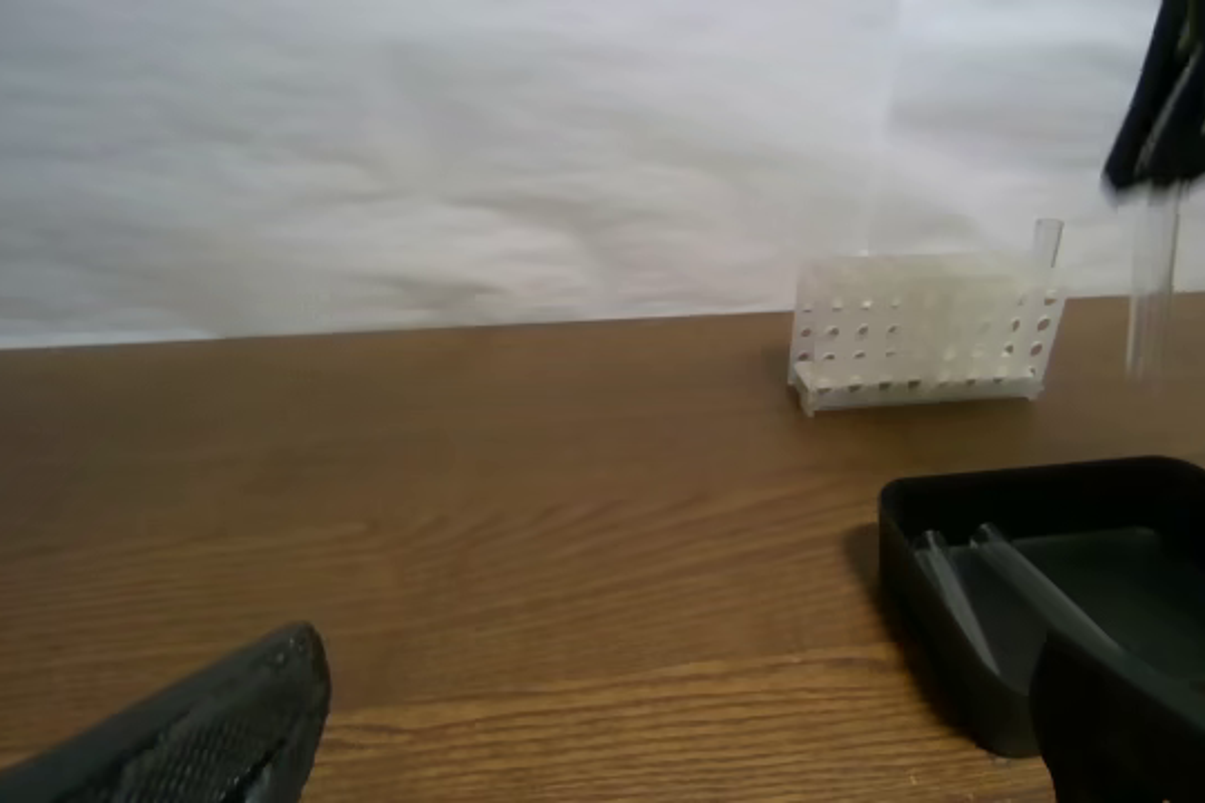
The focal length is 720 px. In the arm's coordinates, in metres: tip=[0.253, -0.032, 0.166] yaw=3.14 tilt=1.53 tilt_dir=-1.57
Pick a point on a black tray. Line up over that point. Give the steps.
Black tray: at (1197, 581)
Where the gripper would land: below the image
Gap right in the image ≈ 0.259 m
Gap up in the image ≈ 0.212 m
Image right, in the arm's axes = (cos(yaw), sin(yaw)) = (cos(3.14), sin(3.14)) = (-1.000, 0.002)
Image up, in the arm's axes = (-sin(yaw), cos(yaw)) = (-0.002, -1.000)
Move = gap right × image right + gap up × image up = 0.259 × (-1.000, 0.002) + 0.212 × (-0.002, -1.000) = (-0.259, -0.211) m
Goal = tip + move = (0.253, -0.032) + (-0.259, -0.211) = (-0.006, -0.243) m
Length of the move = √((-0.259)² + (-0.211)²) = 0.334 m
Already lined up (within 0.02 m)? 0.334 ≥ 0.02, so no
